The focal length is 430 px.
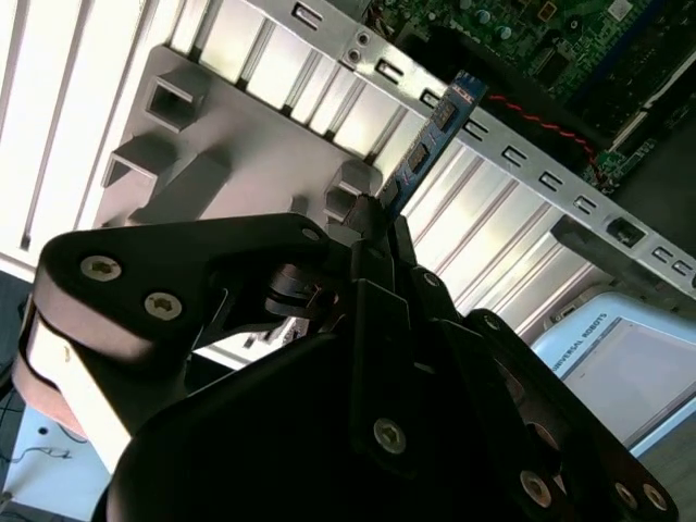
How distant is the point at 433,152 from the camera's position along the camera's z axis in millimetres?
144

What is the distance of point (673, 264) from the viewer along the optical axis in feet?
0.709

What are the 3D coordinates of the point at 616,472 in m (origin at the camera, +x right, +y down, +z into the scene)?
(0.055, 0.044, 0.087)

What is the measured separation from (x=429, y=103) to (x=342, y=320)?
0.384ft

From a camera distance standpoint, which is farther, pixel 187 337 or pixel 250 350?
pixel 250 350

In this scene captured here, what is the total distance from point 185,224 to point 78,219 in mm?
370

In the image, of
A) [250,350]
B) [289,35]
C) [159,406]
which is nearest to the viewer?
[159,406]

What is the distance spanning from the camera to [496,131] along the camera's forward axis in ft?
0.604

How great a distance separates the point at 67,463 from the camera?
5.549ft

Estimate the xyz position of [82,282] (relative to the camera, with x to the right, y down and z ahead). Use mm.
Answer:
(-45, 4, 72)

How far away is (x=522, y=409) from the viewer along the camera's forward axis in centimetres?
10.6

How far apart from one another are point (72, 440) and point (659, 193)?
1972 mm

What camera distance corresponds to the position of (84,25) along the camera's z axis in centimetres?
31.5

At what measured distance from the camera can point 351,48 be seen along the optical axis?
0.169m

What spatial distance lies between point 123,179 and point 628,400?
573 millimetres

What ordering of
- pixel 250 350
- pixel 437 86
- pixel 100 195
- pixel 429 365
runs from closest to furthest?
pixel 429 365, pixel 437 86, pixel 100 195, pixel 250 350

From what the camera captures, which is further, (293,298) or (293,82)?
(293,82)

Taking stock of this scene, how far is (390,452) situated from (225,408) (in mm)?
26

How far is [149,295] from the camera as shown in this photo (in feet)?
0.251

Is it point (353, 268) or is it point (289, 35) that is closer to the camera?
point (353, 268)

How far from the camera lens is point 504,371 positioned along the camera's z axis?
0.111 meters

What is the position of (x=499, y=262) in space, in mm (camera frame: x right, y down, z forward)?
(147, 5, 414)

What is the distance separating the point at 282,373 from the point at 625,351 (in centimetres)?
47.9
